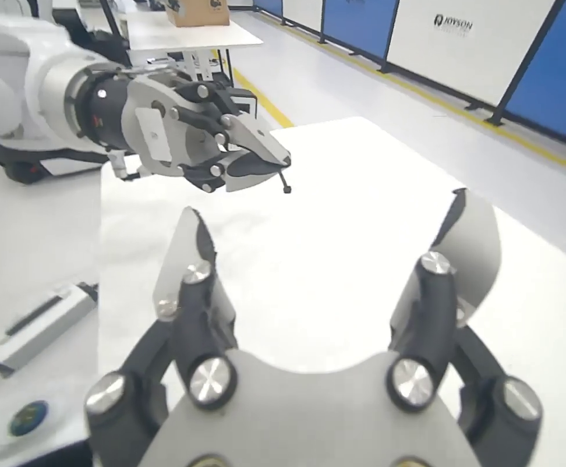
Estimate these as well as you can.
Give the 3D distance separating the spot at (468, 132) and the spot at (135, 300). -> Somewhere around 2.11 m.
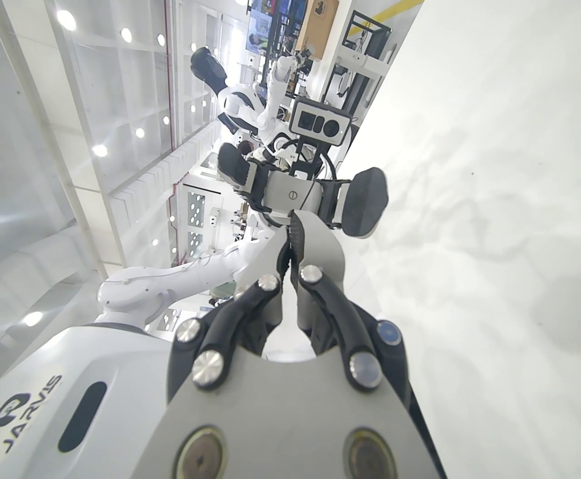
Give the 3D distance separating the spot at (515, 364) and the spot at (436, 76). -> Somewhere around 0.34 m.
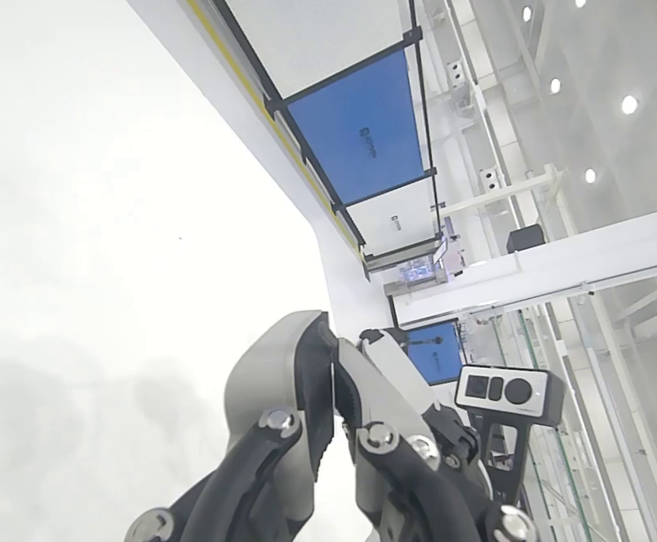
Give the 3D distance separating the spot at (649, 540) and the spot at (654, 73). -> Somewhere around 4.37 m.
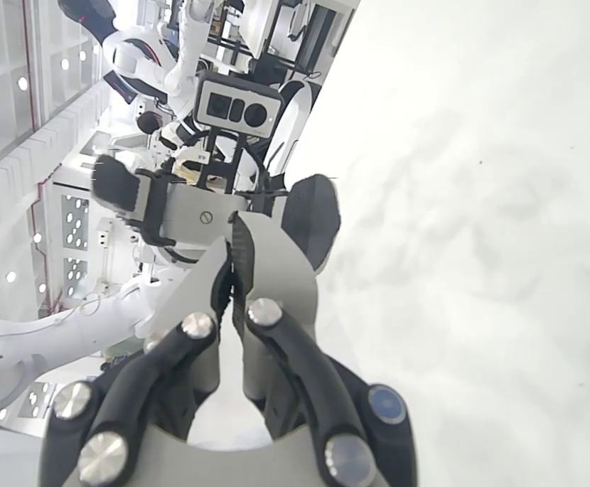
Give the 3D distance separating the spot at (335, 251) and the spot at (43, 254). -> Somewhere around 5.52 m.
